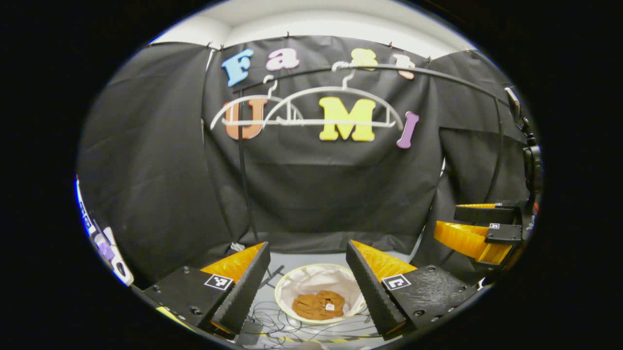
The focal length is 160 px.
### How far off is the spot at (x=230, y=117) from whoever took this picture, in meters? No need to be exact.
0.80 m

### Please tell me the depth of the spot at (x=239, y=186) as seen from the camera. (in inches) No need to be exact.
38 in

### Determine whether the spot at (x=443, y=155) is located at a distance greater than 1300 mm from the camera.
no

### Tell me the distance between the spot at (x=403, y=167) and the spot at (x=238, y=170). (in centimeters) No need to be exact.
106 cm

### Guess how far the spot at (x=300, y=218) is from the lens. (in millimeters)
1007 mm

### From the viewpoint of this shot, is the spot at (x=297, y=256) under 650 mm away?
no

